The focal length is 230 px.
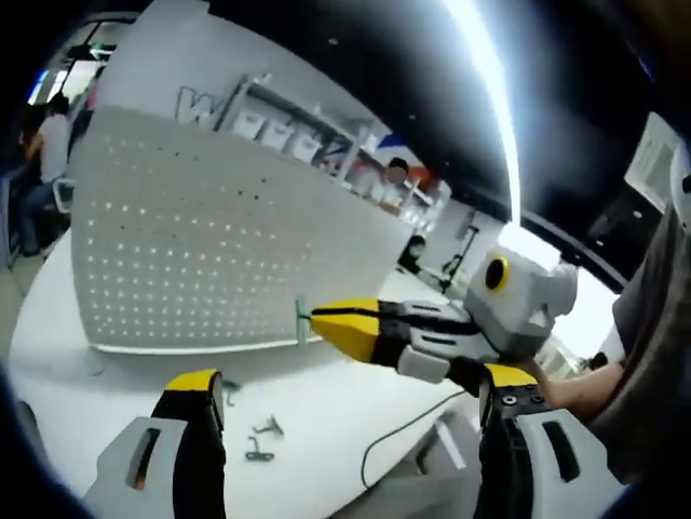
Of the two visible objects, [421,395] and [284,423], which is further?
[421,395]

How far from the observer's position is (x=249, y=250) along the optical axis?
332 millimetres

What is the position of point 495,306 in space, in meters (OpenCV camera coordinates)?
(0.101, 0.029, 0.133)

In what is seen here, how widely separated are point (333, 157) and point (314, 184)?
2881 mm

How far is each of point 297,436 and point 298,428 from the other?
0.66 inches

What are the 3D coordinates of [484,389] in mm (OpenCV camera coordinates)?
(67, 62, 87)

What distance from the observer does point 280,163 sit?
292 millimetres

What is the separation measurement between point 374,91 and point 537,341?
3458 millimetres

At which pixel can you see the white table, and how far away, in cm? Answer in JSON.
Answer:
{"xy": [335, 411], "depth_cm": 38.9}

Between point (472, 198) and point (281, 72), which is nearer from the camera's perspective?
point (281, 72)

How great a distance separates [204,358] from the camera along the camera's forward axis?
0.346 meters

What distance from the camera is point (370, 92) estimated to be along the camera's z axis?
8.432ft

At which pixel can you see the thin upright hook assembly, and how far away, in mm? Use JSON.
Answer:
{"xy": [301, 322], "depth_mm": 157}

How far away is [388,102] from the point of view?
8.805ft

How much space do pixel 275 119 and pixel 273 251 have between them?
2.612 metres

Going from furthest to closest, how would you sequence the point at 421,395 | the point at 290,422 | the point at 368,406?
the point at 421,395, the point at 368,406, the point at 290,422

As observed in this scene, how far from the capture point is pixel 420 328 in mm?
163

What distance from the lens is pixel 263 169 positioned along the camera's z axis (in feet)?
0.921

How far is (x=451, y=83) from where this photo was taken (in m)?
1.834
